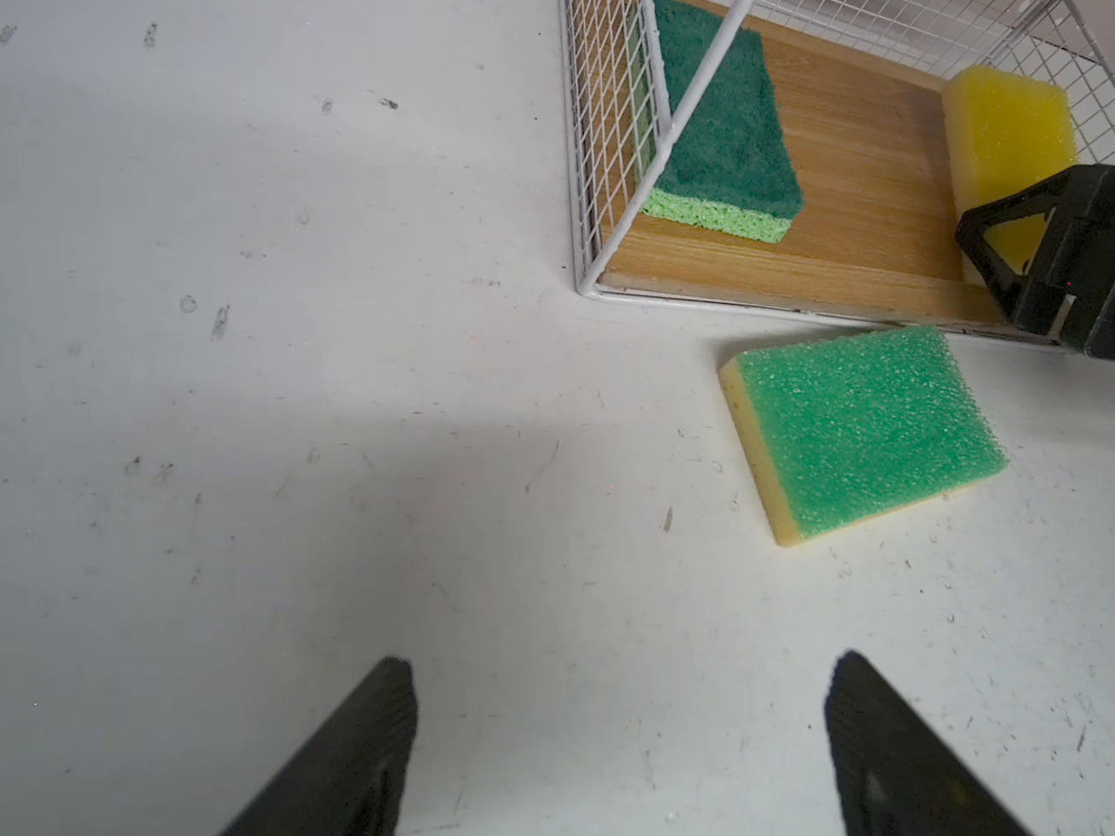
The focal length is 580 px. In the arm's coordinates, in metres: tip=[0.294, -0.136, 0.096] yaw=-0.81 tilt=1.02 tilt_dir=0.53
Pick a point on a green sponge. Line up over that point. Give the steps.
Green sponge: at (862, 429)
Spot straight below the gripper: (505, 691)
Gap right in the picture ~ 0.132 m
Gap up in the picture ~ 0.085 m
Picture right, in the arm's axes = (cos(yaw), sin(yaw)) = (cos(-0.81), sin(-0.81)) = (0.689, -0.724)
Picture up, in the arm's axes = (-sin(yaw), cos(yaw)) = (0.724, 0.689)
Move = gap right * picture right + gap up * picture up = 0.132 * (0.689, -0.724) + 0.085 * (0.724, 0.689) = (0.152, -0.037) m
Goal = tip + move = (0.294, -0.136) + (0.152, -0.037) = (0.446, -0.173) m
Distance to move = sqrt(0.152**2 + (-0.037)**2) = 0.156 m
Already lined up (within 0.02 m)? 0.156 >= 0.02, so no
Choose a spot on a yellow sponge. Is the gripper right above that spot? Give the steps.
Yellow sponge: at (1009, 131)
Spot straight below the gripper: (505, 691)
Gap right in the picture ~ 0.235 m
Gap up in the picture ~ 0.241 m
Picture right, in the arm's axes = (cos(yaw), sin(yaw)) = (cos(-0.81), sin(-0.81)) = (0.689, -0.724)
Picture up, in the arm's axes = (-sin(yaw), cos(yaw)) = (0.724, 0.689)
Move = gap right * picture right + gap up * picture up = 0.235 * (0.689, -0.724) + 0.241 * (0.724, 0.689) = (0.336, -0.004) m
Goal = tip + move = (0.294, -0.136) + (0.336, -0.004) = (0.630, -0.140) m
Distance to move = sqrt(0.336**2 + (-0.004)**2) = 0.336 m
Lined up (within 0.02 m)? 0.336 >= 0.02, so no
